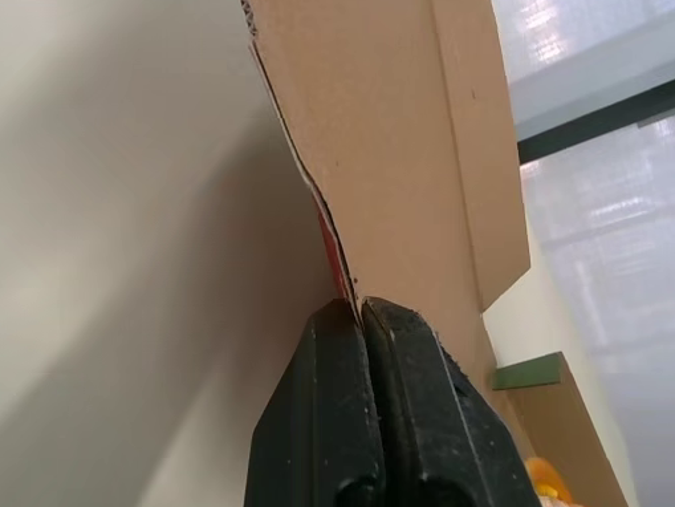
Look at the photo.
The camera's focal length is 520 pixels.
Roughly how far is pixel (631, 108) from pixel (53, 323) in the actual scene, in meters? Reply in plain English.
The distance separating pixel (631, 108) and pixel (53, 323) is roughly 0.785 m.
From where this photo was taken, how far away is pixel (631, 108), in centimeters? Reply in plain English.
Seen from the camera, pixel (631, 108) lies at a depth of 71.6 cm.
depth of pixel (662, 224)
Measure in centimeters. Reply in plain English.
The distance between the lens and pixel (662, 224) is 80.1 cm.
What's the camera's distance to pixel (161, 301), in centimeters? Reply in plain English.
From the viewpoint of this photo, pixel (161, 301) is 11.8 cm away.
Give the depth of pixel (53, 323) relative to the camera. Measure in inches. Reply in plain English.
Looking through the camera, pixel (53, 323) is about 3.8 in away.
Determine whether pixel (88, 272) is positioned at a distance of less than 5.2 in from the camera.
yes
